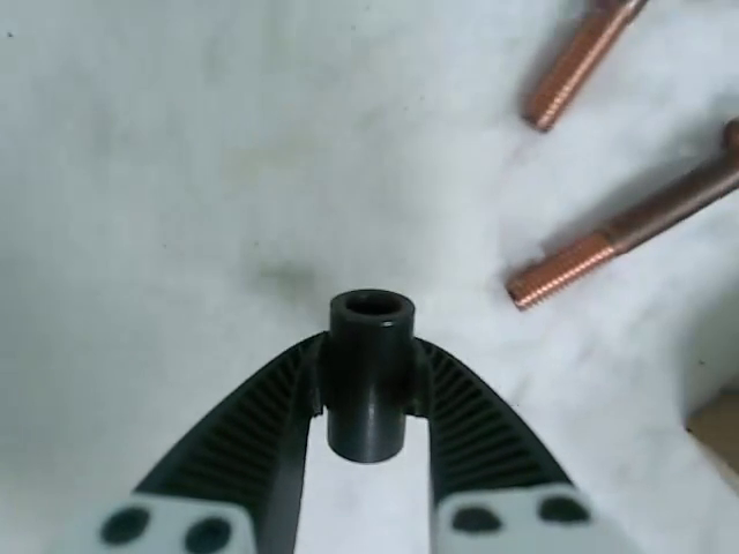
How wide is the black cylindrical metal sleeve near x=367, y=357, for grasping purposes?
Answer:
~0.8 in.
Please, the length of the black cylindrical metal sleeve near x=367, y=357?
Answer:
~1.6 in.
